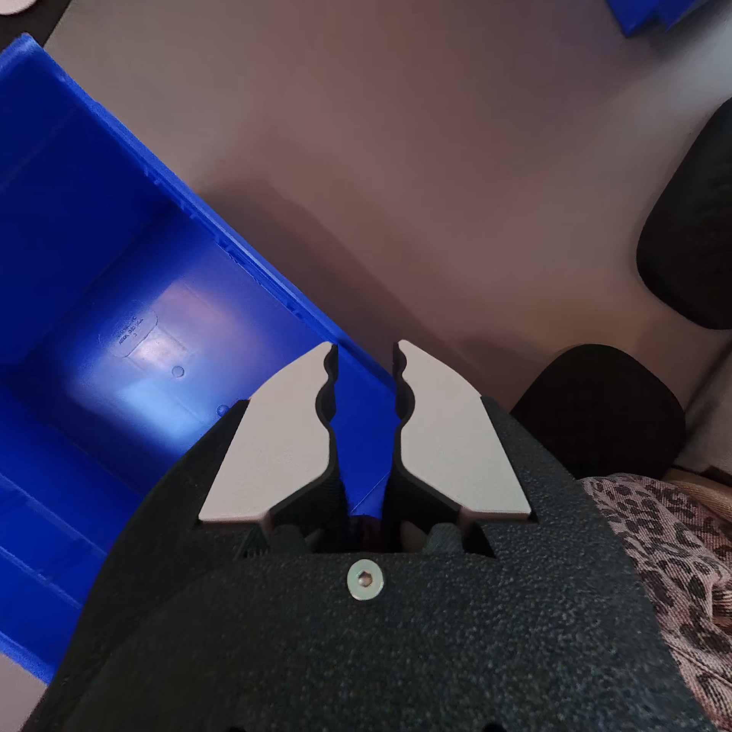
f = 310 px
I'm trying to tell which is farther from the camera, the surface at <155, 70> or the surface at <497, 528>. surface at <155, 70>
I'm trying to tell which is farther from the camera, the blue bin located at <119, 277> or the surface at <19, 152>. blue bin located at <119, 277>
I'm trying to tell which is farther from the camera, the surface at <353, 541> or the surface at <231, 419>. surface at <353, 541>
